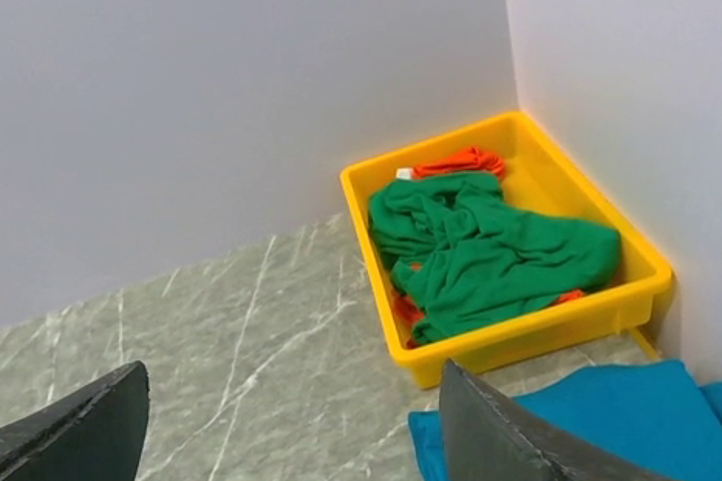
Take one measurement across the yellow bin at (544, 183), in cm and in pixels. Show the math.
Actual size ~ 24.7 cm
Edges: (369, 278), (614, 208)
Apparent size = sqrt((614 - 369)**2 + (278 - 208)**2) = 255 px
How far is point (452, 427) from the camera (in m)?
0.13
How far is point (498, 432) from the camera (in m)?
0.10
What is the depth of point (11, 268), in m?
0.87
